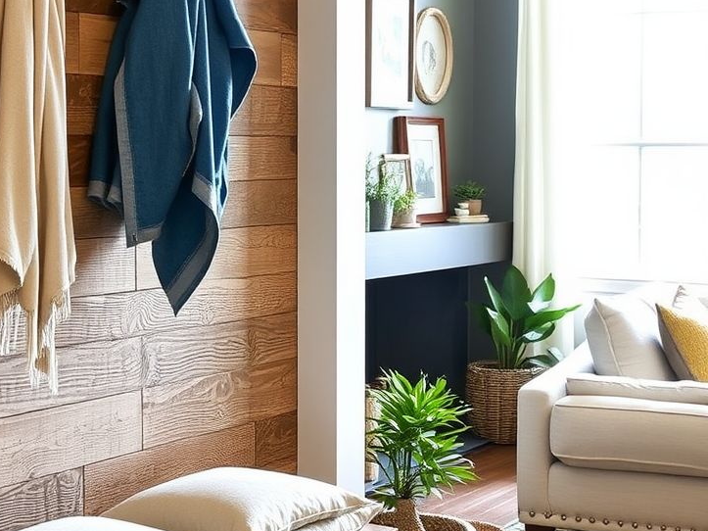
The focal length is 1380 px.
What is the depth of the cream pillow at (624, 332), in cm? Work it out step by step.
Endpoints: (596, 298), (673, 379)
Physical size ≈ 37.4 cm
Size in pixels = √((673 − 596)² + (379 − 298)²) = 112 px
Depth = focal length × physical size ÷ size in pixels = 1380 × 37.4 ÷ 112 = 460.8 cm
